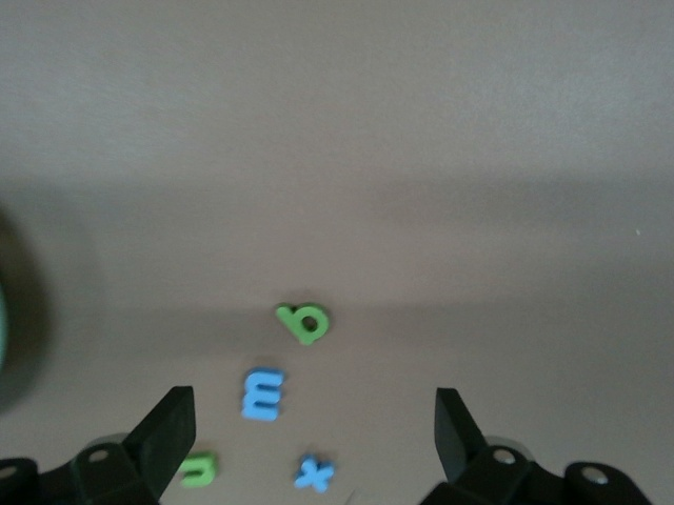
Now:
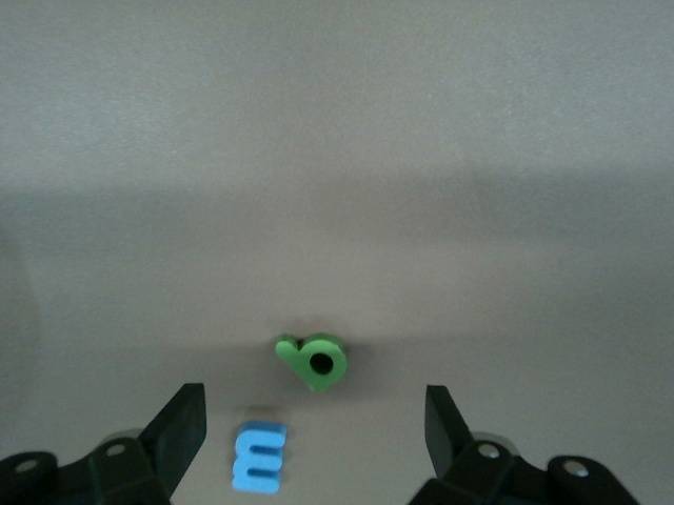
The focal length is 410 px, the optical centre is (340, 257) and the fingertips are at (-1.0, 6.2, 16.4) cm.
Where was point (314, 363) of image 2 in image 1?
[304, 323]
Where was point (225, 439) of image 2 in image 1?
[237, 380]
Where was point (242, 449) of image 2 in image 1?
[250, 387]
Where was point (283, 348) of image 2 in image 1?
[282, 312]
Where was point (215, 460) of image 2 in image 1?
[229, 396]
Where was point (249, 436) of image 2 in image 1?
[255, 376]
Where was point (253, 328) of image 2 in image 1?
[258, 296]
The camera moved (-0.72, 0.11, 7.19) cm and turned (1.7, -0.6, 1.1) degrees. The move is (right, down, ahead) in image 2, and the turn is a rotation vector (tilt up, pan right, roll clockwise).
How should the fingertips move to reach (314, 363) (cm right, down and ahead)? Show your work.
In image 1: (304, 323)
Lens distortion: small
Without the rotation = (304, 323) rotated by (-1.7, 0.6, -1.1) degrees = (310, 336)
Disparity in y = 336 - 363 = -27 px
Pixels from centre = 336 - 257 = 79 px
Depth = (focal length × move down - pixels from centre × move ahead) / disparity = (410 × 0.11 - 79 × 7.19) / (-27) = (45.1 - 568.01) / (-27) = -522.91 / (-27) = 19.4 cm
Right of the camera = (x - centre x) × depth / focal length = (314 - 340) × 19.4 / 410 = -1.2 cm
Down from the camera = (y - centre y) × depth / focal length = (363 - 257) × 19.4 / 410 = 5.0 cm
Offset = (right, down, depth) - fingertips = (-1.2, 5.0, 19.4) - (-1.0, 6.2, 16.4) = (-0.2, -1.2, 3.0) cm
Would closing now pinch that exact spot? no
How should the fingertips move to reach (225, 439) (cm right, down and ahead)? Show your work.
In image 1: (237, 380)
Lens distortion: small
Without the rotation = (237, 380) rotated by (-1.7, 0.6, -1.1) degrees = (243, 395)
Disparity in y = 395 - 439 = -44 px
Pixels from centre = 395 - 257 = 138 px
Depth = (focal length × move down - pixels from centre × move ahead) / disparity = (410 × 0.11 - 138 × 7.19) / (-44) = (45.1 - 992.22) / (-44) = -947.12 / (-44) = 21.5 cm
Right of the camera ≈ -6.1 cm
Down from the camera ≈ 9.7 cm
Offset = (right, down, depth) - fingertips = (-6.1, 9.7, 21.5) - (-1.0, 6.2, 16.4) = (-5.1, 3.5, 5.1) cm
Would closing now pinch that exact spot? no
